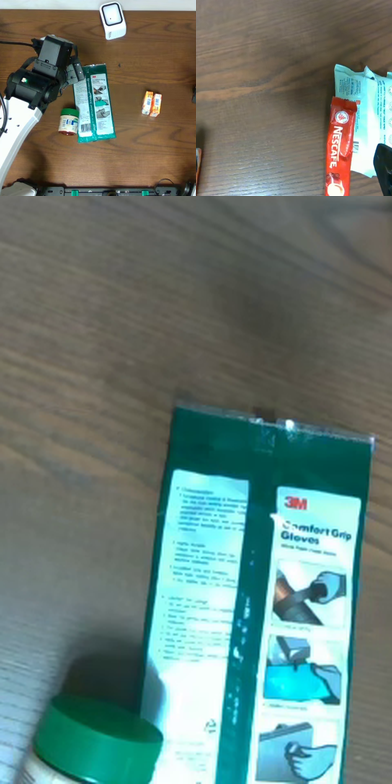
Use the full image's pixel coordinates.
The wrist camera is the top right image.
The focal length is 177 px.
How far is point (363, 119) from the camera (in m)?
0.208
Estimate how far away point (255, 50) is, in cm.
27.4
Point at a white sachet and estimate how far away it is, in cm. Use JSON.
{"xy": [376, 109], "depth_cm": 20.7}
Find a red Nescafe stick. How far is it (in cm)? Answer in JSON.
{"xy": [340, 147], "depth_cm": 19.9}
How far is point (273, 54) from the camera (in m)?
0.269
